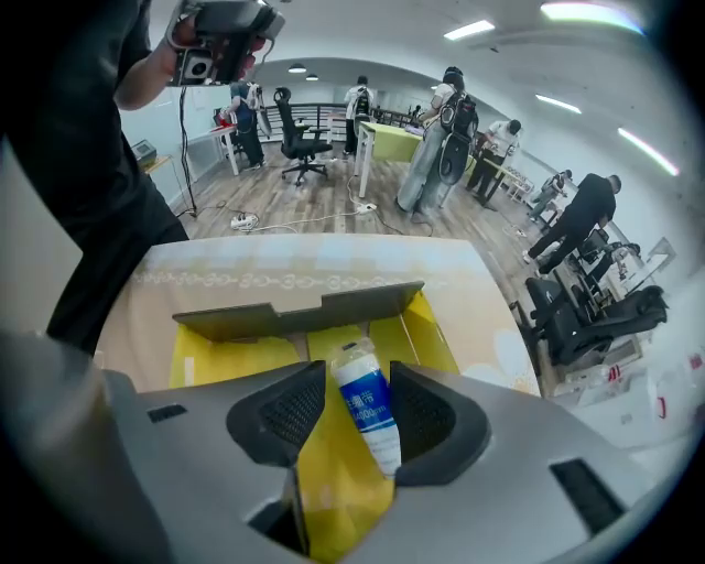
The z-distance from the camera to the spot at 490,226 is 1.94 m.
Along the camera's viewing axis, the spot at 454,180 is 1.29 m out.
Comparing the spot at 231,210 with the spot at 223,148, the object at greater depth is the spot at 223,148.
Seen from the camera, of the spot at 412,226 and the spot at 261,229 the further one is the spot at 412,226.
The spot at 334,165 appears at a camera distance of 2.33 m.
